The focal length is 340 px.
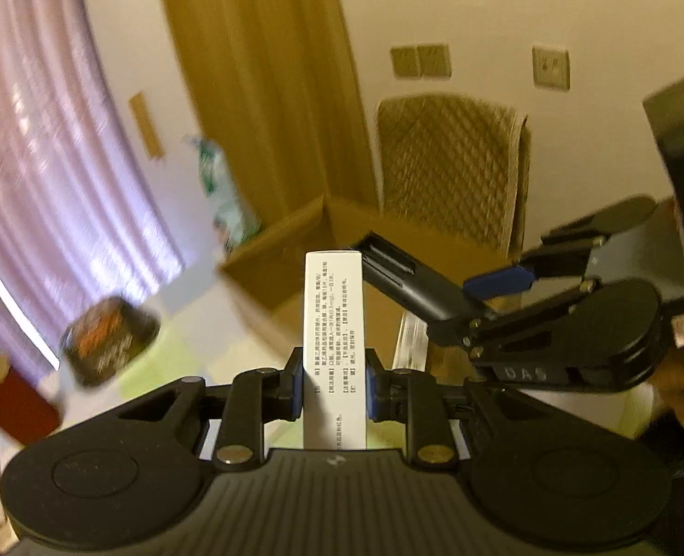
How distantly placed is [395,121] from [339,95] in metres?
0.180

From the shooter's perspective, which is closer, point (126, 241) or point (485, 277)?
point (485, 277)

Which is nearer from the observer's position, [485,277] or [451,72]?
[485,277]

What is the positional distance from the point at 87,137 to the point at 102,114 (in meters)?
0.110

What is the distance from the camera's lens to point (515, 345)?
13.6cm

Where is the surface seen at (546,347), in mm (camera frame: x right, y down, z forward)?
(80, 27, 115)

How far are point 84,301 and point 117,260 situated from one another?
247 millimetres

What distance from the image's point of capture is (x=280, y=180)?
32.49 inches

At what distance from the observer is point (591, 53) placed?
43.7 cm

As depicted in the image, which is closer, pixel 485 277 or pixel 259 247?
pixel 485 277

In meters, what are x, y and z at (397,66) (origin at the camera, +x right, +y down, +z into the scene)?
(0.147, -0.557, 0.777)

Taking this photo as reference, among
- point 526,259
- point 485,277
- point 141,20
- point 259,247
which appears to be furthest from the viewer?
point 141,20

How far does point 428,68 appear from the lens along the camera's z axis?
2.385ft

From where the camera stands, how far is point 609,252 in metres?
0.132

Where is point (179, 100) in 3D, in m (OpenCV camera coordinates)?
(-0.355, -0.389, 0.622)

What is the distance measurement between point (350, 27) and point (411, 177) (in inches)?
18.55

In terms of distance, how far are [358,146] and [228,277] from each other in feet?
2.253

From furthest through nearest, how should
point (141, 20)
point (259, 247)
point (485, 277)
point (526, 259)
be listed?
point (141, 20)
point (259, 247)
point (485, 277)
point (526, 259)

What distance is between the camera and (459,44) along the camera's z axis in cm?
62.8

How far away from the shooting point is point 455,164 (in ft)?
2.550

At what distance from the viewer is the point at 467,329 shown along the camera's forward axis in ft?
0.575

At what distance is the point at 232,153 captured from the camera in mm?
700

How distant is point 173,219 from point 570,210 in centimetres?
133.2
